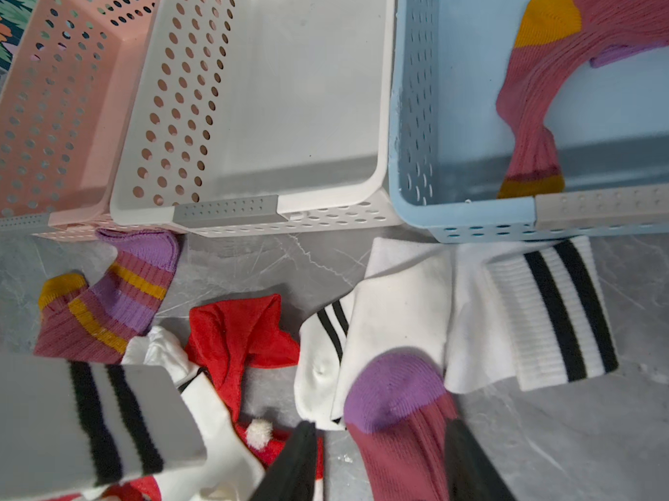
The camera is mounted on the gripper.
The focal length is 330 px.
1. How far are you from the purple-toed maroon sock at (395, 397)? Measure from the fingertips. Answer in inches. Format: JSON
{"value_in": 4.6}
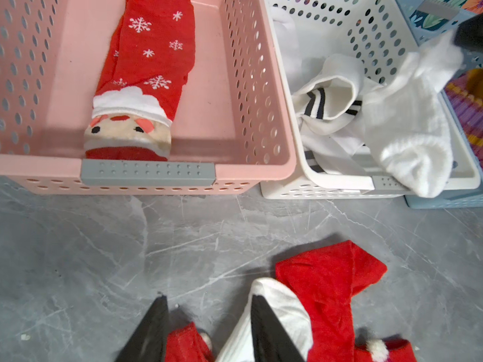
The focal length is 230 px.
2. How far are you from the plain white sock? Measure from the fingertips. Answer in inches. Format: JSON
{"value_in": 8.7}
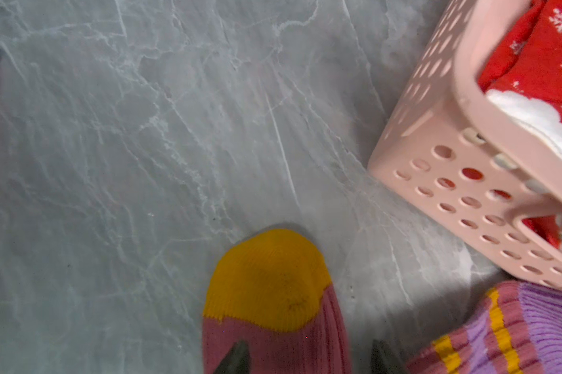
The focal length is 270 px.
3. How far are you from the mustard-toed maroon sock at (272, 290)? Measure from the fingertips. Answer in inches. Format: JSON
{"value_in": 1.4}
